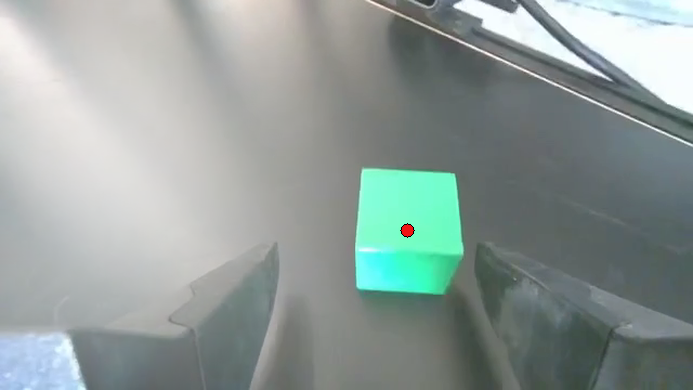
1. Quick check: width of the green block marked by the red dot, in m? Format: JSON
{"value_m": 0.029}
